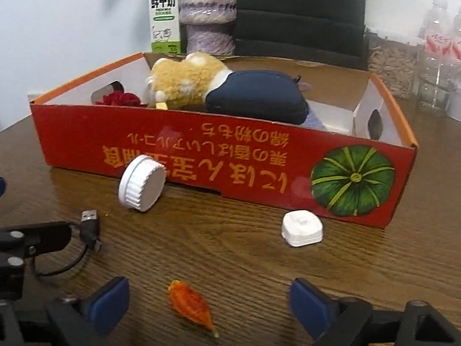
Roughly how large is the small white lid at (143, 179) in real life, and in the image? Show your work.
Real size ≈ 3.9 cm
Edge pixels: (131, 207), (153, 159)
Apparent size = √((153 - 131)² + (207 - 159)²) = 53 px
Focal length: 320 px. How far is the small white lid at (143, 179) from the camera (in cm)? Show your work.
Distance from the camera = focal length · real size / apparent size = 320 · 3.9 / 53 = 23.5 cm
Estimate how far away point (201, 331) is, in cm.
16.1
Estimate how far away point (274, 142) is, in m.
0.203
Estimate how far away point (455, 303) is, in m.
0.159
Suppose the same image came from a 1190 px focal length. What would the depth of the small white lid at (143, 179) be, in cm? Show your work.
Distance from the camera = focal length · real size / apparent size = 1190 · 3.9 / 53 = 87.6 cm
